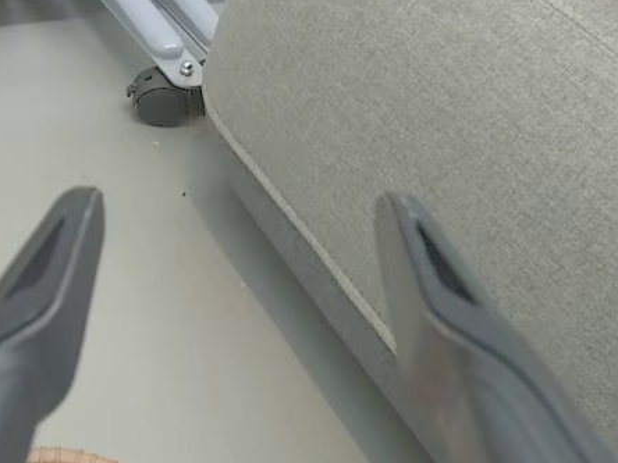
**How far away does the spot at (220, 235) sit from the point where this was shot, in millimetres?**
620 millimetres.

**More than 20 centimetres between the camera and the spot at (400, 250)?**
No.

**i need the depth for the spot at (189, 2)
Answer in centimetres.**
72.4 centimetres.

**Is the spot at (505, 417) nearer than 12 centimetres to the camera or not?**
Yes.

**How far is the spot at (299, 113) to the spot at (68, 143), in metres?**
0.281 metres.

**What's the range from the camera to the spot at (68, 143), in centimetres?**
62.7 centimetres.

